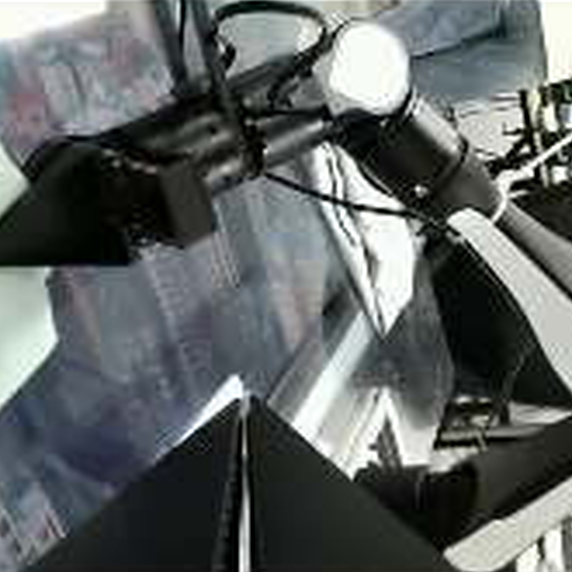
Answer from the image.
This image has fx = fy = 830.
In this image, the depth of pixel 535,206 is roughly 70.1 in.
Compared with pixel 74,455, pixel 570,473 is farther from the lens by 7.7 in.
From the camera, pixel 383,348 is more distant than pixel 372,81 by 21.6 in.
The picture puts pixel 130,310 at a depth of 22.6 in.
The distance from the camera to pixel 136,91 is 23.4 in.
